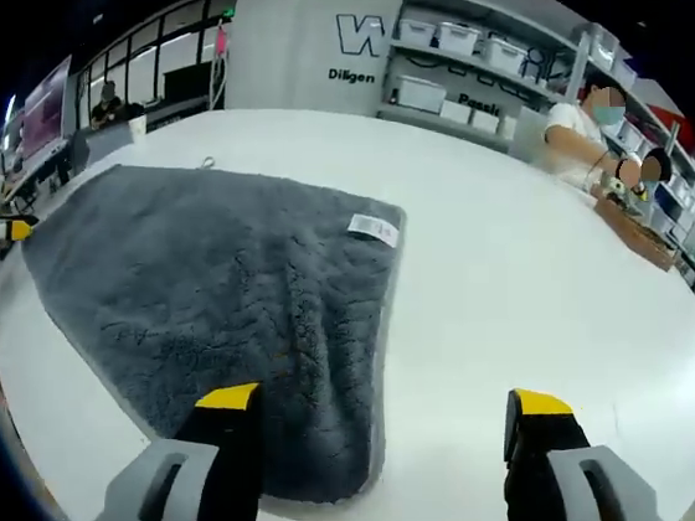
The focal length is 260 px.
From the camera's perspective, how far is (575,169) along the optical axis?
729 millimetres

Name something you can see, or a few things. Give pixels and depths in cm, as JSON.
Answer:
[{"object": "grey towel", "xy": [214, 297], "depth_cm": 19.1}, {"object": "white bench", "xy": [538, 272], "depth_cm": 26.6}]

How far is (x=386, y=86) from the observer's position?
209.5 cm

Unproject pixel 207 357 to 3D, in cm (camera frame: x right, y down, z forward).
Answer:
(-9.6, 6.4, 15.0)

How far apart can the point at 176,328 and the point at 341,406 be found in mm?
134

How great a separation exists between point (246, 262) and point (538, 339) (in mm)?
276

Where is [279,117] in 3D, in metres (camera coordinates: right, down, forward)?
(-0.244, -0.493, 0.790)

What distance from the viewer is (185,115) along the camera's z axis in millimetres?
1963

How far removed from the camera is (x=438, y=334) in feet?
0.619

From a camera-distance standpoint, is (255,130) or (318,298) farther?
(255,130)

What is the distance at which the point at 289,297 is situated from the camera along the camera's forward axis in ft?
0.644

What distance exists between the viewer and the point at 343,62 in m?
2.055

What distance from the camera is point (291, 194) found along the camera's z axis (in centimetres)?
32.2

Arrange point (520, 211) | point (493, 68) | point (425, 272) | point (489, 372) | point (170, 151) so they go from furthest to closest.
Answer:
point (493, 68)
point (170, 151)
point (520, 211)
point (425, 272)
point (489, 372)

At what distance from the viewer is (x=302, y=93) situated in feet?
7.498

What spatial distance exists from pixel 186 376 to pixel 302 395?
3.20 inches

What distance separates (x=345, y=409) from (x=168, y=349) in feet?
0.432

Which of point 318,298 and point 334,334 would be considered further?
point 318,298
